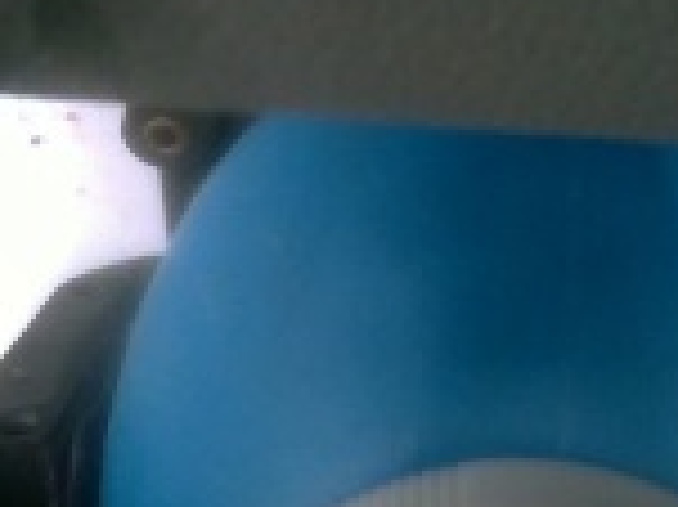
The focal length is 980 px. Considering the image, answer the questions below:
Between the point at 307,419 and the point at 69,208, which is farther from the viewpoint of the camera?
the point at 69,208

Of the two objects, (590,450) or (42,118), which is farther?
(42,118)

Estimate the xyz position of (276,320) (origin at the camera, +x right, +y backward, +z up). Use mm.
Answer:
(-4, -69, -5)

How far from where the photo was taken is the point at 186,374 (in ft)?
0.232

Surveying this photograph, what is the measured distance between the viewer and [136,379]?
7.4cm

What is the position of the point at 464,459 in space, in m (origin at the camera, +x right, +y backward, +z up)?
(0.008, -0.063, -0.013)

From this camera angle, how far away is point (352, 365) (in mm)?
66

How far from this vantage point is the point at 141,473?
72 mm

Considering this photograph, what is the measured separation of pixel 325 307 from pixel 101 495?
0.082 ft

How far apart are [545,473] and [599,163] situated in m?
0.022

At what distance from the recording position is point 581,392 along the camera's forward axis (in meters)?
0.064

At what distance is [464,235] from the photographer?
0.066 m

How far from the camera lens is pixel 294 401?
6.6 centimetres

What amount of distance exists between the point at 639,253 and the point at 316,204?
0.074 feet

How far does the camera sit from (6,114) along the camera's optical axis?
0.362 m

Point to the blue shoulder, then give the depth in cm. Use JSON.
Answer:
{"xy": [505, 352], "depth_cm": 6.4}
